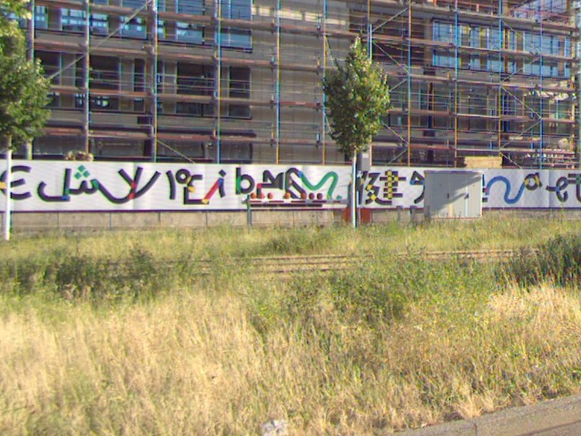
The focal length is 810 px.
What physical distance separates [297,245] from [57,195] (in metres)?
19.4

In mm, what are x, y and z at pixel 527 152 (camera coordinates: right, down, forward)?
(15266, -4036, 50771)

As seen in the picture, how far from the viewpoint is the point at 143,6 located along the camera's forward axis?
4308cm

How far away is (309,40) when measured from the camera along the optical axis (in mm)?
47203

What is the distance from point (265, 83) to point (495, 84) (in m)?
14.8

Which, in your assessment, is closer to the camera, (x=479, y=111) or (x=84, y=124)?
(x=84, y=124)

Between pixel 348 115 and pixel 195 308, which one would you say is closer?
pixel 195 308

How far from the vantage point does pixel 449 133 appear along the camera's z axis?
164 feet

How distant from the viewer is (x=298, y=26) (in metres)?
46.2

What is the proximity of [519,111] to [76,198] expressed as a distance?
1038 inches

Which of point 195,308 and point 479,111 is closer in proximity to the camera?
point 195,308

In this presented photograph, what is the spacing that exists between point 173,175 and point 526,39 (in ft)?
81.7

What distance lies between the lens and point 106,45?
4288 cm

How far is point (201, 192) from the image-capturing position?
39.0 meters

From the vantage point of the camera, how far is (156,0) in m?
44.2

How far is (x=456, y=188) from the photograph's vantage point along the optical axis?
97.8 ft

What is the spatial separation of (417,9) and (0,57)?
100 ft

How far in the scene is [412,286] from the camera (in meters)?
7.43

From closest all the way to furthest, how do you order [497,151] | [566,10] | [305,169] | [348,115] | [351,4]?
1. [348,115]
2. [305,169]
3. [497,151]
4. [351,4]
5. [566,10]

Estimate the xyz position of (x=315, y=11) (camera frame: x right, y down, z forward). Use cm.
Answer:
(147, -1141, 4720)

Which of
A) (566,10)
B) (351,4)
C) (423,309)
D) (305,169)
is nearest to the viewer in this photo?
(423,309)

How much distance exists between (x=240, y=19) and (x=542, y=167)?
18.1 m

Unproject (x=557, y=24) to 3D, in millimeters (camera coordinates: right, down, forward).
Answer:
(17719, -12526, 51701)
